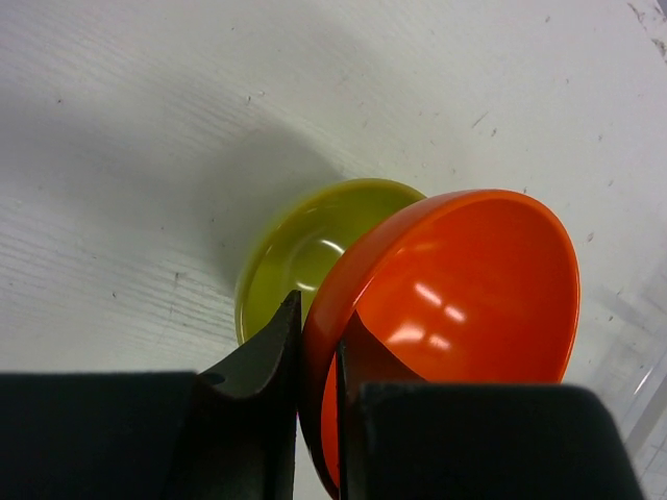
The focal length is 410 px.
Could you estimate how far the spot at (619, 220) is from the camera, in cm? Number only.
34.9
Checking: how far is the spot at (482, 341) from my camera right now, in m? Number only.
0.189
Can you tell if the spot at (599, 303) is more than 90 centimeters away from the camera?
No.
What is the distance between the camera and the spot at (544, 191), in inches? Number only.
11.7
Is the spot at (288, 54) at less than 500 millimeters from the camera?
Yes.
